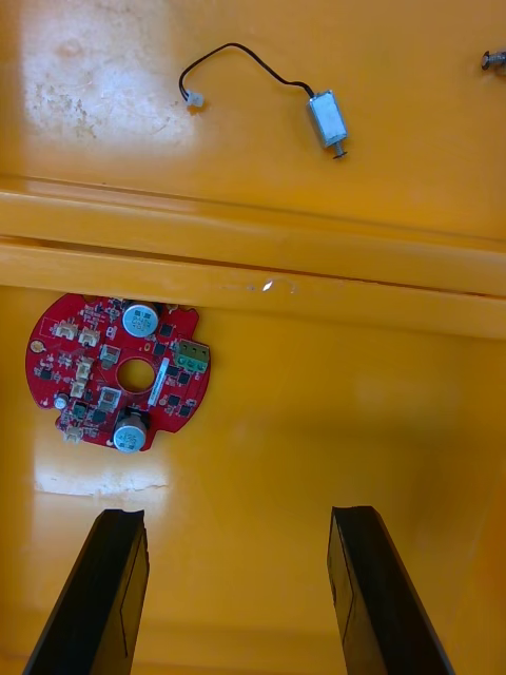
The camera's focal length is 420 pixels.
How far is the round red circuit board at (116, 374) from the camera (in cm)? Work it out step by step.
True span: about 9.2 cm
Edge pixels: (25, 365), (208, 384)
Span in the image = sqrt((208 - 25)^2 + (384 - 365)^2) = 184 px
Distance from the camera = focal length * true span / span in the image = 420 * 9.2 / 184 = 21.0 cm
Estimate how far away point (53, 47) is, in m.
0.180
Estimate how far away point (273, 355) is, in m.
0.220
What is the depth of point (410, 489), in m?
0.244
